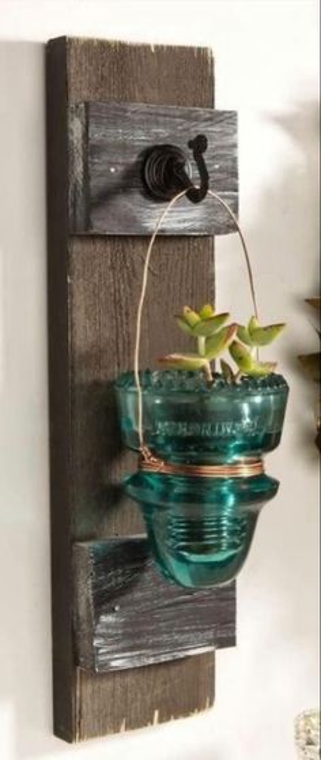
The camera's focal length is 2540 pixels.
**Estimate the camera's range to point (295, 616). I need it in m.**
1.47 m

**What's the camera depth reading for the wire loop near (144, 286) in m?**
1.33 m

**The hook mounting plate near (125, 155) is less than 3 m from camera, true?**
yes

**does the weathered gray wood plank near (95, 365) exceed 0.9 m in distance from the camera**
yes

**Please tell me the depth of the teal glass insulator near (201, 436) as seen from the camera. I need it in m.**
1.29 m

